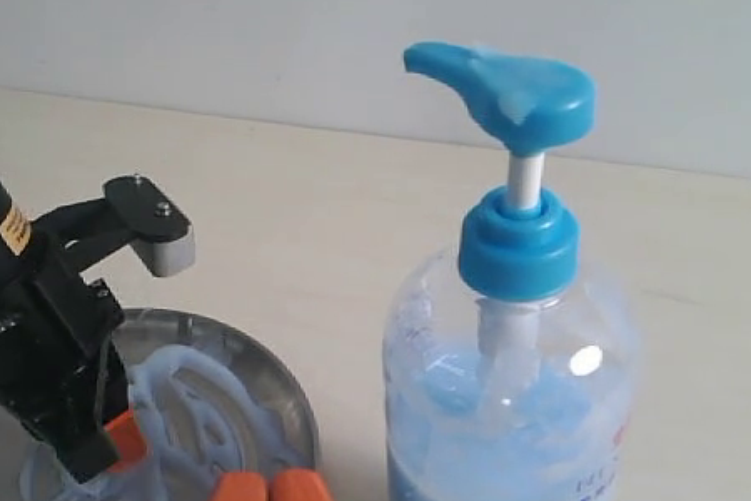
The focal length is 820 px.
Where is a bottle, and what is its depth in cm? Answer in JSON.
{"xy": [511, 339], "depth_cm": 26.0}
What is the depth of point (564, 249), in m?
0.244
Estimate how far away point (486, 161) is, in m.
0.639
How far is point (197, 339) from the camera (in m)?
0.513
